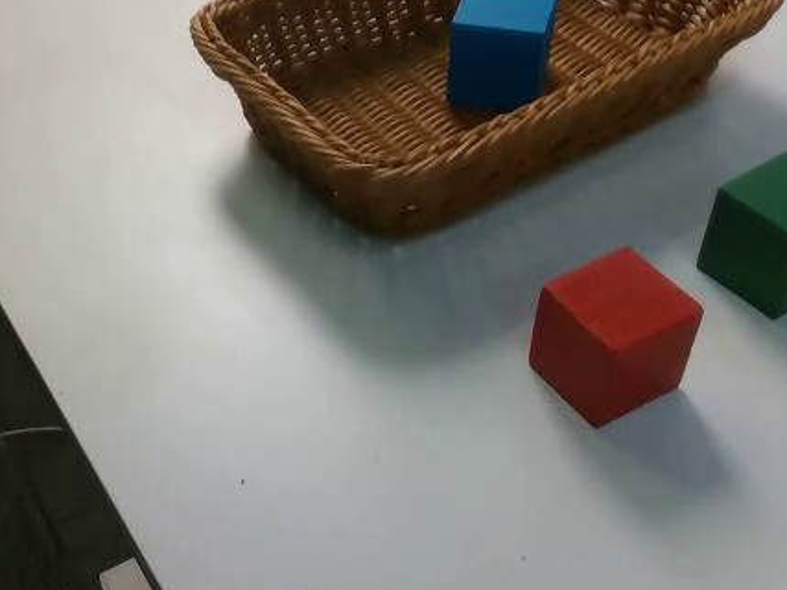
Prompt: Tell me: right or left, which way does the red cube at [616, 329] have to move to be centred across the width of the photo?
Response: left

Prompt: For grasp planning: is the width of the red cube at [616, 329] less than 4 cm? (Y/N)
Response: N

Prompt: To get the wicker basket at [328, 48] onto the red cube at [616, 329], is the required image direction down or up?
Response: down

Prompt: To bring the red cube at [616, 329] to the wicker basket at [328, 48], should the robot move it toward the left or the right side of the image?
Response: left

